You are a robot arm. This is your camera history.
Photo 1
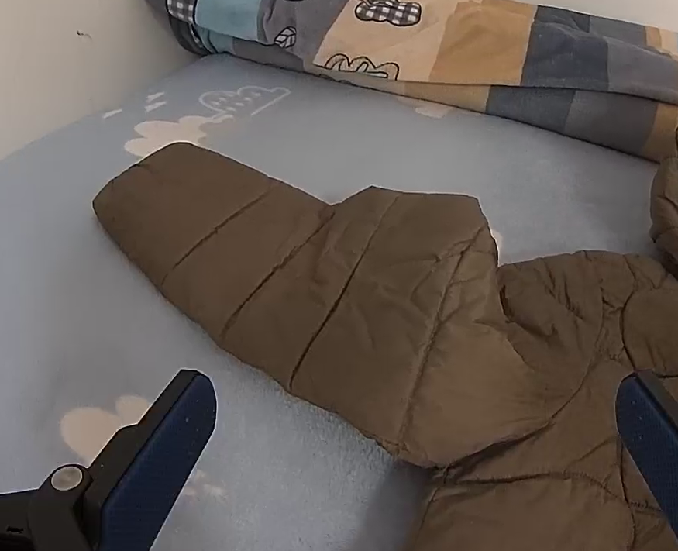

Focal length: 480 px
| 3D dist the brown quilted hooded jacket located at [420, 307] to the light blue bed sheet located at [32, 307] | 31 centimetres |
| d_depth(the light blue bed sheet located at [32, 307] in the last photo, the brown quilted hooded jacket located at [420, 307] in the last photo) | 8 centimetres |
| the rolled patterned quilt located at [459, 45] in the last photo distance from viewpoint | 56 centimetres |
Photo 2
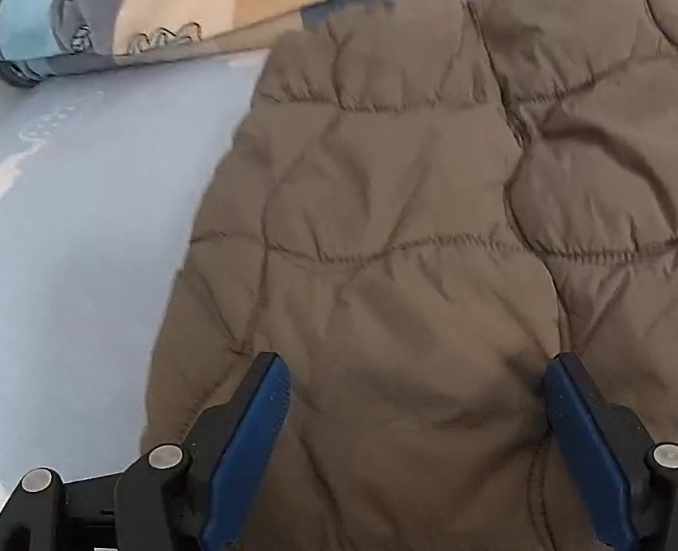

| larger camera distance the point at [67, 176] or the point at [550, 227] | the point at [67, 176] |
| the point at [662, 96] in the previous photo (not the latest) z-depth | 47 centimetres |
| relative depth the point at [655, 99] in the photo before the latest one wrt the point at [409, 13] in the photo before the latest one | -10 centimetres |
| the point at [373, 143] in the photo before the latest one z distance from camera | 53 centimetres |
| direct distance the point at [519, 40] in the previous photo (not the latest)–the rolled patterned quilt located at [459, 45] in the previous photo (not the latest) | 8 centimetres |
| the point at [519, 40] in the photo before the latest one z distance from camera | 54 centimetres |
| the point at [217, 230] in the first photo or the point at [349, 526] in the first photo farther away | the point at [217, 230] in the first photo |
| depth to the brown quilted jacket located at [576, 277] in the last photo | 12 centimetres |
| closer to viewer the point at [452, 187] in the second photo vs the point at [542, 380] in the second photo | the point at [542, 380] in the second photo |
